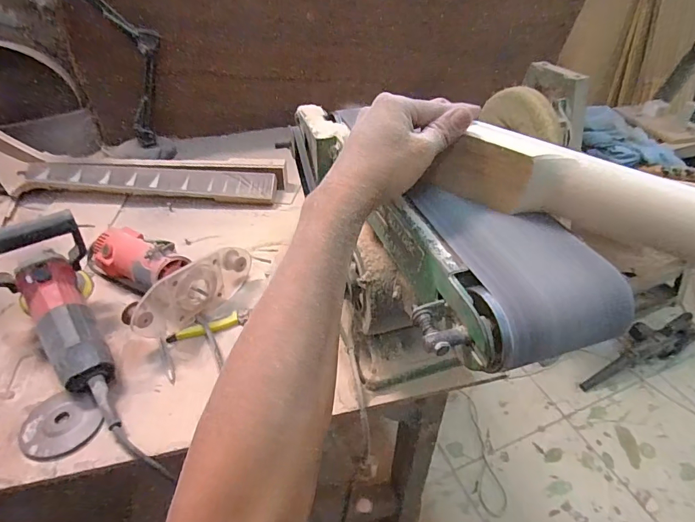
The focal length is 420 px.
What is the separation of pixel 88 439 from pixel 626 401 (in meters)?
1.406

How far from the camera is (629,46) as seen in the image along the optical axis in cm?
155.8

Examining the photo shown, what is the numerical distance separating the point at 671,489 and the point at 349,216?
1.313m

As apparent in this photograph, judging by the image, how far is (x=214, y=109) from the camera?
3.492 ft

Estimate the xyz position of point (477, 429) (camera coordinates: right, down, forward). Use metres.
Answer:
(0.383, 0.494, 1.220)

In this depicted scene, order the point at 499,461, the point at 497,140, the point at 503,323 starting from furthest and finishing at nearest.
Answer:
1. the point at 499,461
2. the point at 497,140
3. the point at 503,323

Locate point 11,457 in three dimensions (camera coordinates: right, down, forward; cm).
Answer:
(-37.4, 21.9, 46.2)

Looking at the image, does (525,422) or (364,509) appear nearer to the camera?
(364,509)

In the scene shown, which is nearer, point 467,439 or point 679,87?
point 467,439

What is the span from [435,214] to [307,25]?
2.888 ft

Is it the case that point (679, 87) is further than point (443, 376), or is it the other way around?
point (679, 87)

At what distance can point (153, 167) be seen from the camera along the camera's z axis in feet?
2.774

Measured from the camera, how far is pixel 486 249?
0.318 metres

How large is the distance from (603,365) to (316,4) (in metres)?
1.350

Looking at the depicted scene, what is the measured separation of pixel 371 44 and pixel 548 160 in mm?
953

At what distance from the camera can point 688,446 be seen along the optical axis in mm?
1160

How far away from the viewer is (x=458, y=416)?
124.1 cm

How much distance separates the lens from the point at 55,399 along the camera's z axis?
512 mm

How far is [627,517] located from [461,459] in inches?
16.09

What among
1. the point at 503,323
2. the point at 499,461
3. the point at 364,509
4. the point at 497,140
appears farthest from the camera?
the point at 499,461

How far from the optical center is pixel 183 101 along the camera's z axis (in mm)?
1015

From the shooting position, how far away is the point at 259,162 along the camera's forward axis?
889 millimetres

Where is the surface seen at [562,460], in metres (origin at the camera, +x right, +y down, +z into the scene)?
(0.597, 0.551, 1.150)
